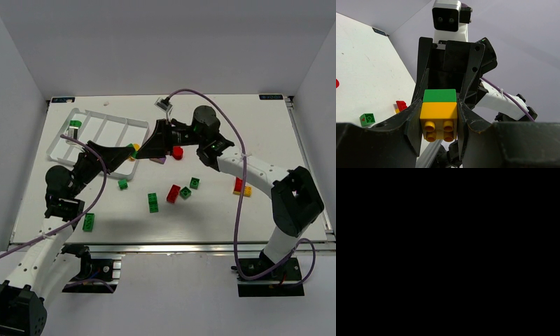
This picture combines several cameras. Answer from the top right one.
<question>Let's figure out how wide the yellow brick near x=439, y=119 is.</question>
<answer>Around 3.1 centimeters, I'd say.</answer>
